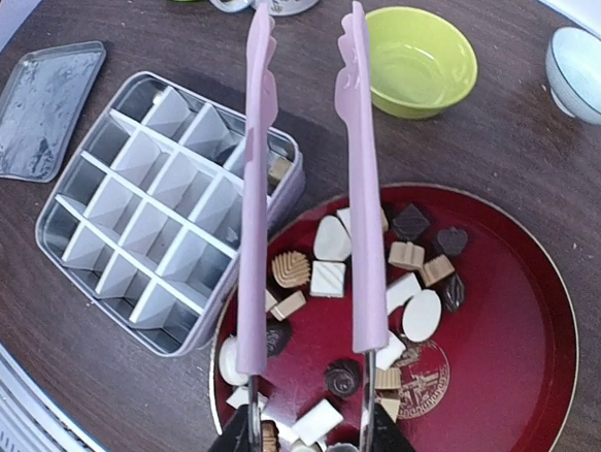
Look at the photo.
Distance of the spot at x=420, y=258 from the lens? 24.9 centimeters
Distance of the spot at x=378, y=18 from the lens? 27.3 centimeters
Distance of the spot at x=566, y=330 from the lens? 22.7 centimeters
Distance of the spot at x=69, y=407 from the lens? 26.7 centimeters
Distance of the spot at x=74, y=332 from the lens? 28.3 centimeters
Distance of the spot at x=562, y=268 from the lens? 25.6 centimeters
